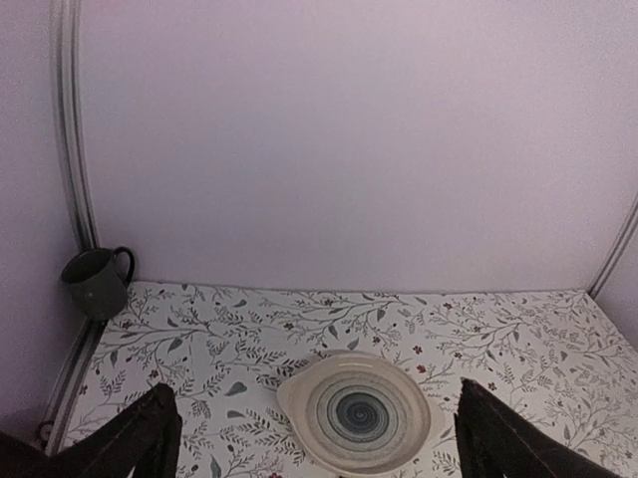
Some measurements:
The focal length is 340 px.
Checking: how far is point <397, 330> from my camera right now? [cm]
55.0
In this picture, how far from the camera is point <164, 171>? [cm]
46.4
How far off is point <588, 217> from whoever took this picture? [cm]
60.6
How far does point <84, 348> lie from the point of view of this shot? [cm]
42.8
